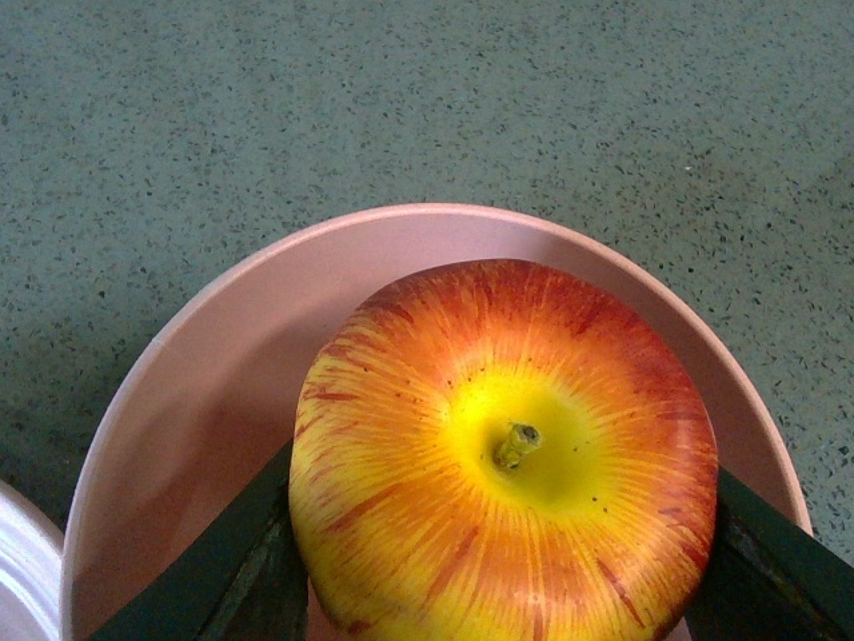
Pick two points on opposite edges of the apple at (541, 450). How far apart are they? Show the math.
Real size ≈ 6.0 cm
Endpoints: (294, 450), (715, 450)
Apparent size = 715 − 294 = 421 px
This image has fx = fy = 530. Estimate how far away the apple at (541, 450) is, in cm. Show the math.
Depth = focal length × real size ÷ apparent size = 530 × 6.0 ÷ 421 = 7.6 cm
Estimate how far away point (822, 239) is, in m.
0.205
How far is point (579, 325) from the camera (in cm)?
8.0
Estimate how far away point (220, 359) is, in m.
0.114
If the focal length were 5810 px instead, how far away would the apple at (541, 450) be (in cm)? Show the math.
Depth = focal length × real size ÷ apparent size = 5810 × 6.0 ÷ 421 = 82.8 cm
